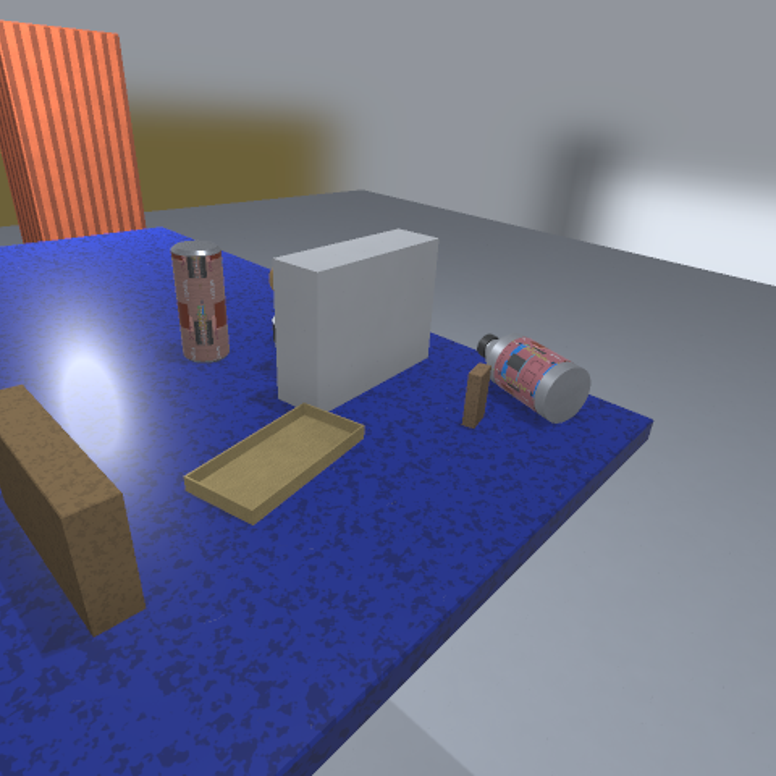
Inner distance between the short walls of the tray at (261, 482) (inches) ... 6 inches
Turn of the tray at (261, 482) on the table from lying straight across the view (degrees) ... 58 degrees
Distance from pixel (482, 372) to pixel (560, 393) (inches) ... 3 inches
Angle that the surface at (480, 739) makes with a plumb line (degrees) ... 90 degrees
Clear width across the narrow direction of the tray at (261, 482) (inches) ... 3 inches
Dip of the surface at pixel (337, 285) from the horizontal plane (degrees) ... 90 degrees
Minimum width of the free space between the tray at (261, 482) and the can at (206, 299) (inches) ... 6 inches
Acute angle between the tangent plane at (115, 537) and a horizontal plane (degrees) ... 90 degrees
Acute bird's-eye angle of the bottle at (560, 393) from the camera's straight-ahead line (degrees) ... 30 degrees
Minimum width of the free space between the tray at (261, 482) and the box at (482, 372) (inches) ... 4 inches
